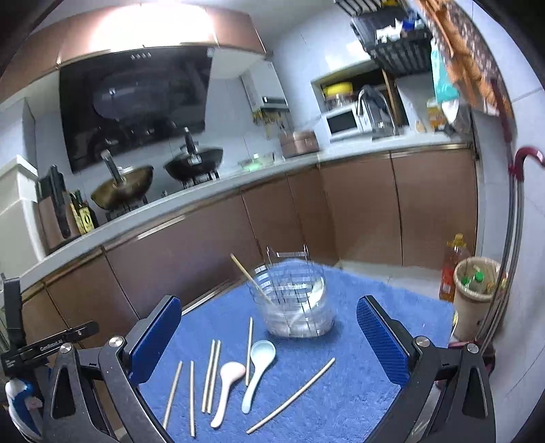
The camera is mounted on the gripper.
How far into the scene is point column 356, row 380, counting from the camera, in millimetres? Leave out the unit. Answer: 253
Where along the depth axis is point column 356, row 199, counting from the camera, in millimetres? Leave out the unit. Answer: 1110
Which sits in front relative to the camera, point column 292, row 146 or point column 285, row 346? Answer: point column 285, row 346
